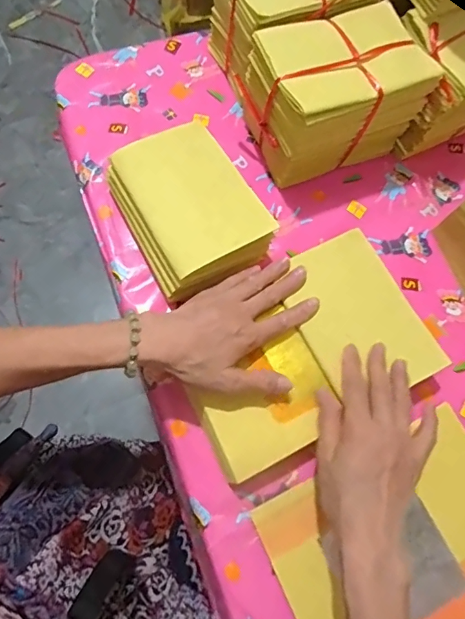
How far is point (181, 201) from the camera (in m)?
0.457
